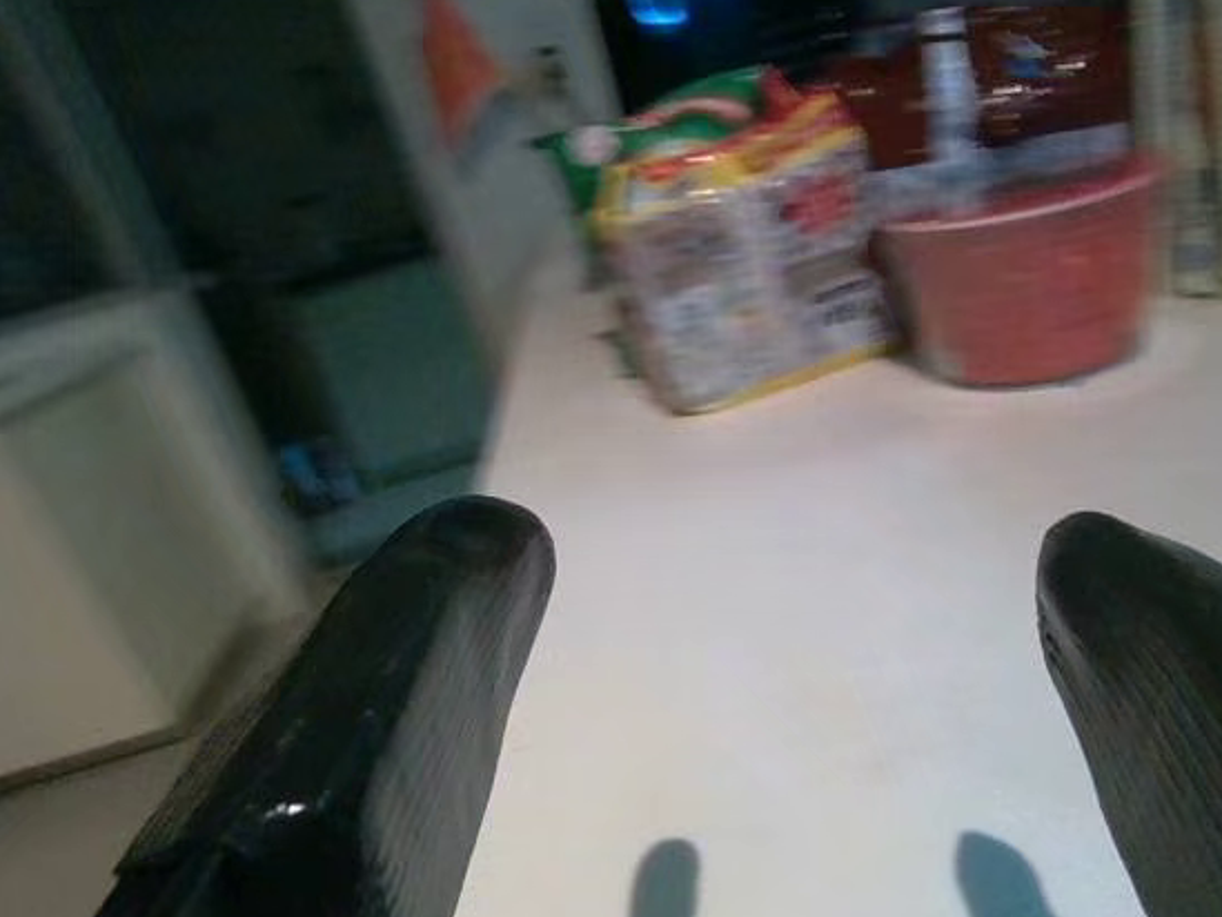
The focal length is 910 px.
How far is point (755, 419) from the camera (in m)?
0.472
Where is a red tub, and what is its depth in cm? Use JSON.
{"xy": [1027, 290], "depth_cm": 39.0}
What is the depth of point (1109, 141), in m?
0.461
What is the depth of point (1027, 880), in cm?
18.4
